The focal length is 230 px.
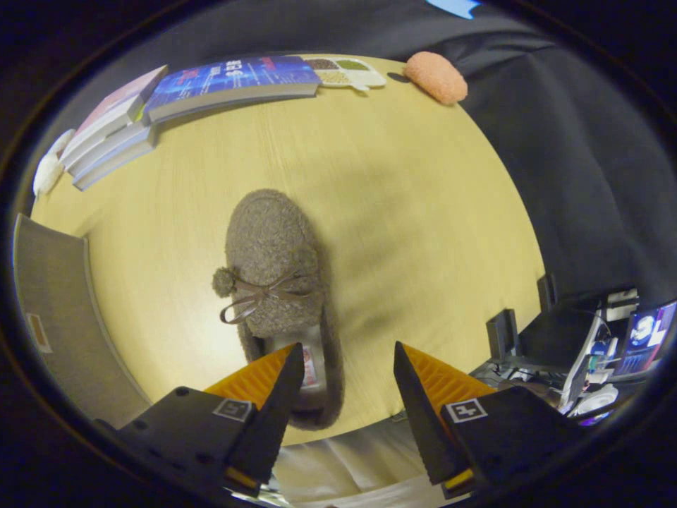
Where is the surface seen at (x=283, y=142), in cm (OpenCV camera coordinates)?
(-7.4, -16.5, 26.2)

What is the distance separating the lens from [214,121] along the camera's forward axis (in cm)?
24.6

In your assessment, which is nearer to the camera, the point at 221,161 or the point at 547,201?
the point at 221,161

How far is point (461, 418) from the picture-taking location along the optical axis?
51 millimetres

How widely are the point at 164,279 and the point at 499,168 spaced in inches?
22.94

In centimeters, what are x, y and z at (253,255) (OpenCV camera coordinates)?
(-6.2, 0.0, 16.0)

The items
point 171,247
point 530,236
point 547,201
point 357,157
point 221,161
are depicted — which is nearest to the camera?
point 171,247

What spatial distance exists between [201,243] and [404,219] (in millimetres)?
231

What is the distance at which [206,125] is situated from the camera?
24.3 cm

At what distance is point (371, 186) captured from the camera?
270 mm

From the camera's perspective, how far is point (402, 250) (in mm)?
255

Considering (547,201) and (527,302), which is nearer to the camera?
(527,302)

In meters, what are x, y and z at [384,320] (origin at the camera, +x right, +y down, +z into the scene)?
(0.048, 0.080, 0.230)

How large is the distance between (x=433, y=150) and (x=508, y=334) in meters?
0.350

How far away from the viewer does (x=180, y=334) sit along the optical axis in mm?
181

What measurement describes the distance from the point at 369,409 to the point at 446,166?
0.402m

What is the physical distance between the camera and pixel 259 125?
260 millimetres

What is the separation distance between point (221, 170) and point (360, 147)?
184 millimetres

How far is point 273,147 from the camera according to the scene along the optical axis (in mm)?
257

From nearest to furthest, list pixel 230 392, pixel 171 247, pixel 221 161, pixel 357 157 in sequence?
pixel 230 392
pixel 171 247
pixel 221 161
pixel 357 157

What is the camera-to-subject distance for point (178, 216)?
0.212 m

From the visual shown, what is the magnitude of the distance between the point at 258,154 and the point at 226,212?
3.69 inches

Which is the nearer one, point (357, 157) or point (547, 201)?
point (357, 157)
